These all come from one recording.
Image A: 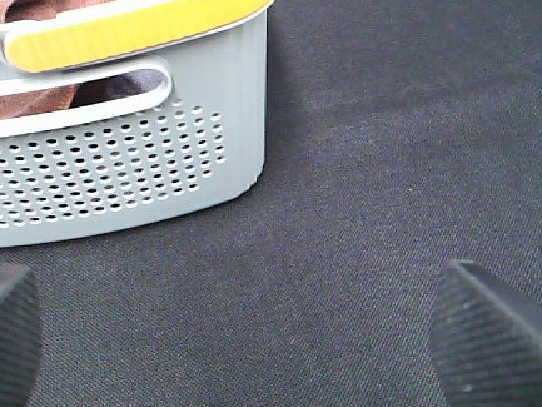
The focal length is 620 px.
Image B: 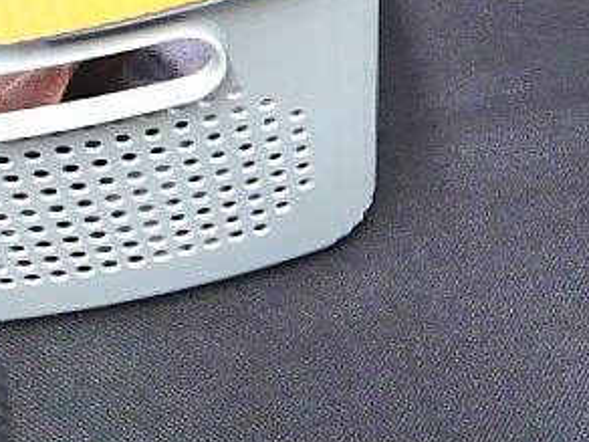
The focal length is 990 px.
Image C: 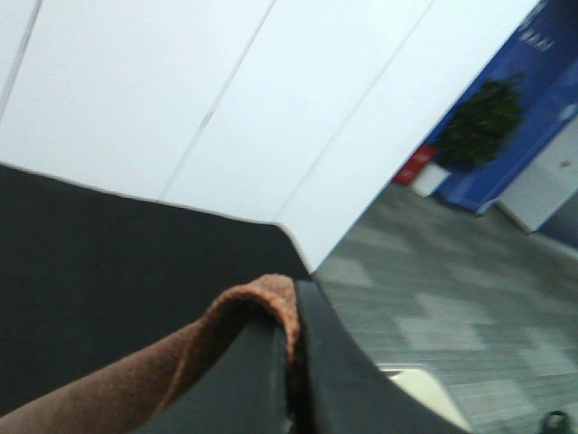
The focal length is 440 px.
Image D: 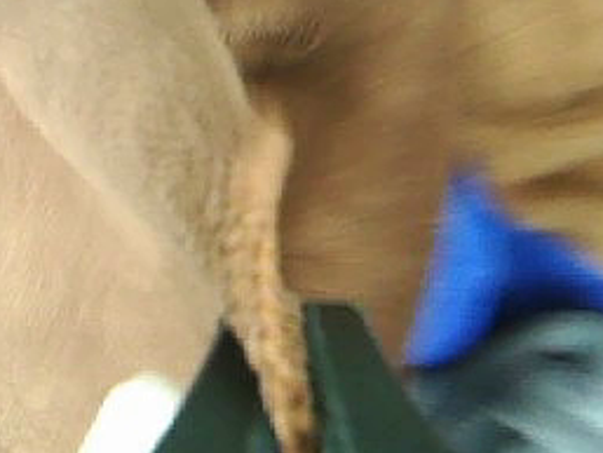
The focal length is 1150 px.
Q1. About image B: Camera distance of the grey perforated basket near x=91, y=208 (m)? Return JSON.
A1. {"estimate_m": 0.373}

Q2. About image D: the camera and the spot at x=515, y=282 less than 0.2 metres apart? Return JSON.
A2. {"estimate": false}

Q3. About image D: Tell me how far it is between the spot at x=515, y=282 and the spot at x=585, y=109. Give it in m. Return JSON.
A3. {"estimate_m": 0.056}

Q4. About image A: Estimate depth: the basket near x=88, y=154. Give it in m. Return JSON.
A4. {"estimate_m": 0.349}

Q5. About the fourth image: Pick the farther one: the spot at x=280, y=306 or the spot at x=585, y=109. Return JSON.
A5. {"estimate": "spot at x=585, y=109"}

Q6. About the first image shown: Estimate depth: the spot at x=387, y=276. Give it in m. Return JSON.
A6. {"estimate_m": 0.409}

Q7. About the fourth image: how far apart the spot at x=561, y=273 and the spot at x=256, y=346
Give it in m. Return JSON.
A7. {"estimate_m": 0.237}

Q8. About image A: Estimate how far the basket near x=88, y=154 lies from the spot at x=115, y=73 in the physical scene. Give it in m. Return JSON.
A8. {"estimate_m": 0.070}

